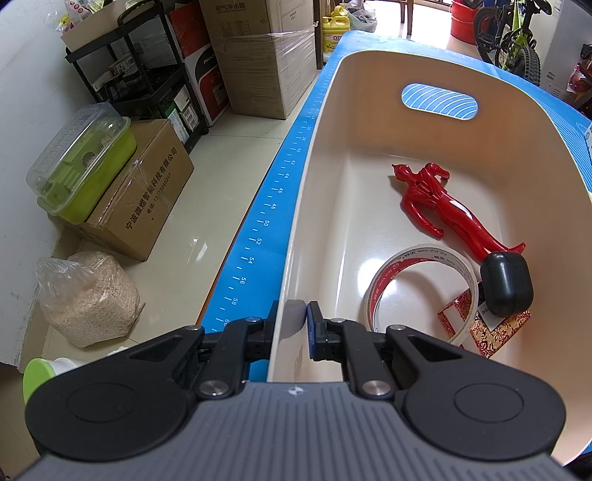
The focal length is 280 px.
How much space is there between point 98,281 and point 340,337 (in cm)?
70.5

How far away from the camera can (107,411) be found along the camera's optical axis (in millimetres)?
43

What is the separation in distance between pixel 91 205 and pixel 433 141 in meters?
0.73

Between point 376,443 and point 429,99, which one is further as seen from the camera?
point 429,99

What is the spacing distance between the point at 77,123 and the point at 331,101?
0.74 metres

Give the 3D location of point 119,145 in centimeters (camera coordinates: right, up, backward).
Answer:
(-46.2, 25.5, -58.0)

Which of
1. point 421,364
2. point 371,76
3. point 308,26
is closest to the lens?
point 421,364

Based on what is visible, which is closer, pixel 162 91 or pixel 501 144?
pixel 501 144

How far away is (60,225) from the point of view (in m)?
0.71

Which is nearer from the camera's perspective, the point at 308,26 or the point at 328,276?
the point at 328,276

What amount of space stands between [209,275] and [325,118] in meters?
0.64

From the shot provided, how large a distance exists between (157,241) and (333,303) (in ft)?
2.39

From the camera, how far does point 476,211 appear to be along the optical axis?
0.23 meters

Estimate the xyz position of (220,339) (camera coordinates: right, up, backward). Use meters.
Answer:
(-0.025, -0.031, -0.084)

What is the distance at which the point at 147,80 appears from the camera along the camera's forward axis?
25.48 inches

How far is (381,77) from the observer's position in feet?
0.67

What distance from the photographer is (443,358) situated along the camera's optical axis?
0.07 meters

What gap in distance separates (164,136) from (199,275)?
418 millimetres

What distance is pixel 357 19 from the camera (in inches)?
45.34

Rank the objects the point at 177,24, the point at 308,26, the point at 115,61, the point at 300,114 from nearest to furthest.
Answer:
the point at 300,114 < the point at 177,24 < the point at 115,61 < the point at 308,26

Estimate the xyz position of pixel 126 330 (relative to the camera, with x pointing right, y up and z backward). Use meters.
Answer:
(-0.467, -0.240, -0.628)

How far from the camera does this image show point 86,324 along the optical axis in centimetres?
54.1

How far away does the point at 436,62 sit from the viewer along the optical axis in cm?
18.2
